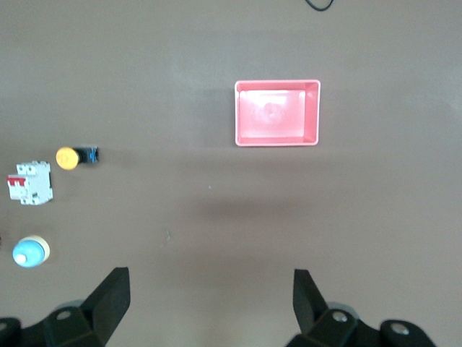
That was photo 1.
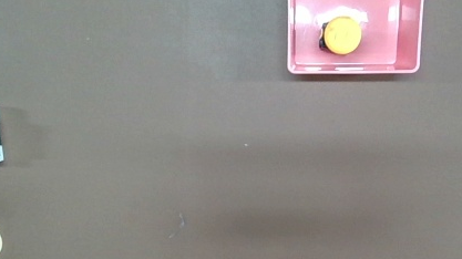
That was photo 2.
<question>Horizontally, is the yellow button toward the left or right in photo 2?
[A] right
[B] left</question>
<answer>[A]</answer>
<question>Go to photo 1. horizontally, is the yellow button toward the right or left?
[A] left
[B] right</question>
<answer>[A]</answer>
